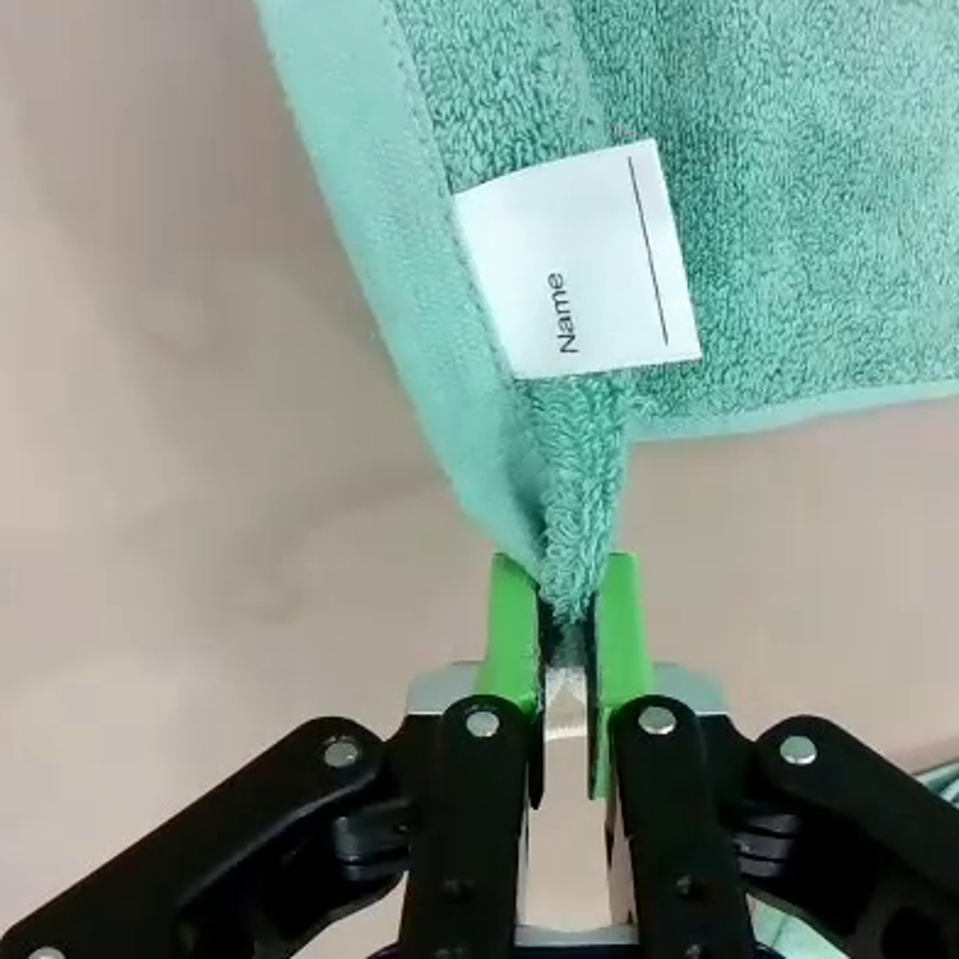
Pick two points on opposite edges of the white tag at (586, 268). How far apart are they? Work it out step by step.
True span: about 3.0 cm
Edges: (483, 293), (678, 247)
Apparent span = sqrt((678 - 483)^2 + (293 - 247)^2) = 200 px
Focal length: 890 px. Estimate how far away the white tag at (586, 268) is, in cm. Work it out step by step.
Distance = focal length * true span / apparent span = 890 * 3.0 / 200 = 13.3 cm
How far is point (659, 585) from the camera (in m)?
0.261
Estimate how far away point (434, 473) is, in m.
0.234
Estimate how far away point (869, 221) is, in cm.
23.0
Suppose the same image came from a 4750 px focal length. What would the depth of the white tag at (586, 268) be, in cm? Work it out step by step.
Distance = focal length * true span / apparent span = 4750 * 3.0 / 200 = 71.2 cm
